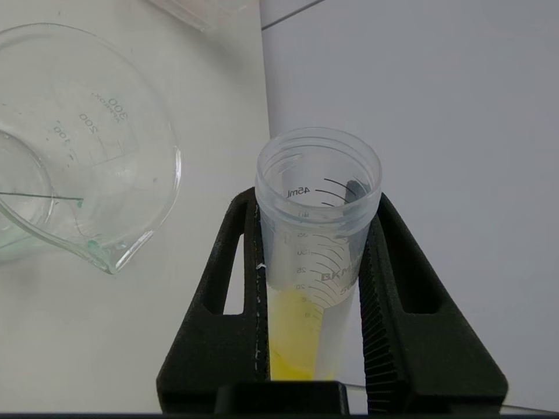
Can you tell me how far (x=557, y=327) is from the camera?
278 mm

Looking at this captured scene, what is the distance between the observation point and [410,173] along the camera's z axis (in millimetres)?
345

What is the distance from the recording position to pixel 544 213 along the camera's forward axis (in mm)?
286

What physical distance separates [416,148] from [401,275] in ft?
0.893

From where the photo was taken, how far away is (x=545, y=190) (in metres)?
0.287

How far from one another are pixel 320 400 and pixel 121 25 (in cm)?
29.7

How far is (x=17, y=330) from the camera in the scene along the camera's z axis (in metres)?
0.193

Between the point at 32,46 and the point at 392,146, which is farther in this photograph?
the point at 392,146

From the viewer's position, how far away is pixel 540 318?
0.930 feet

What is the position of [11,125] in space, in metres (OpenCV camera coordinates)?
(-0.146, -0.045, 0.204)

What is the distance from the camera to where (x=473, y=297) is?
1.016ft

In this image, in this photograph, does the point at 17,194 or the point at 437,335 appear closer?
the point at 437,335

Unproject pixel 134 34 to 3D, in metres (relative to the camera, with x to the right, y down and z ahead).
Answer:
(-0.109, -0.132, 0.285)

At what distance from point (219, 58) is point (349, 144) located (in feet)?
0.968

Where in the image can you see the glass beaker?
(70, 145)

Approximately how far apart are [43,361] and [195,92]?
0.765 ft

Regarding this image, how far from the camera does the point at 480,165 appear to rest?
31.3 centimetres

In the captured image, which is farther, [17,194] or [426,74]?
[426,74]

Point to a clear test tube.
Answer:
[316,232]
